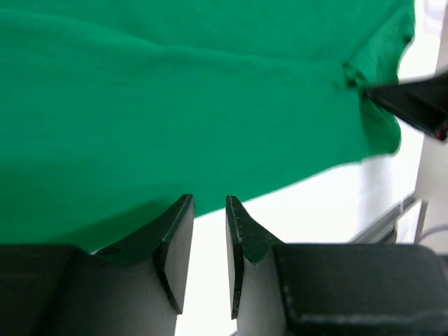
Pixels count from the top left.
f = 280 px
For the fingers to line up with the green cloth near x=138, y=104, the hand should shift 4 cm to the left.
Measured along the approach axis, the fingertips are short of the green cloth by 4 cm.
